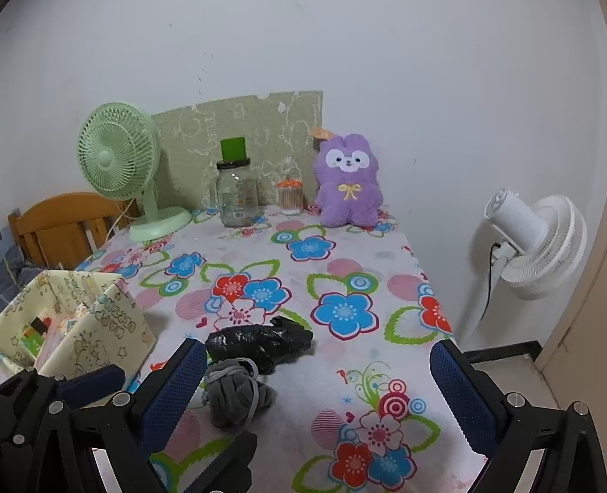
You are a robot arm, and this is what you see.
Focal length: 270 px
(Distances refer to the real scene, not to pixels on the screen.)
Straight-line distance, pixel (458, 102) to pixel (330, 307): 60.0cm.
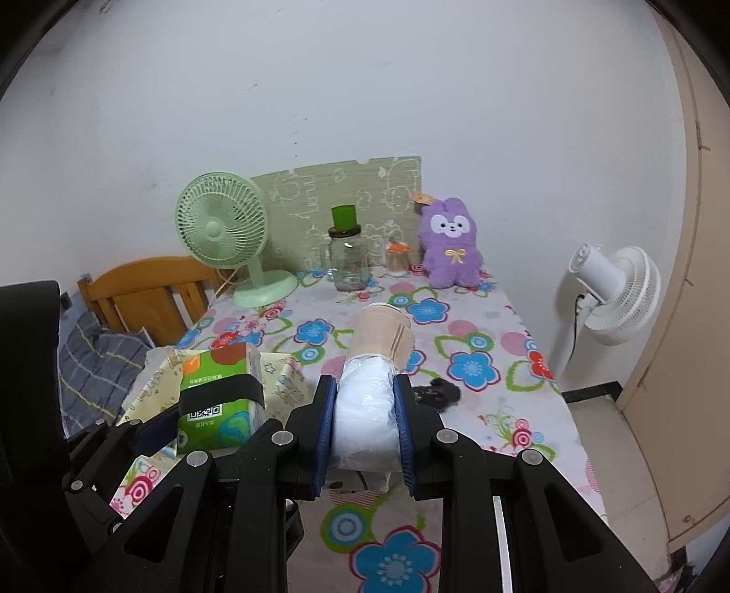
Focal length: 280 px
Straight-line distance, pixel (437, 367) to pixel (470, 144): 54.2cm.
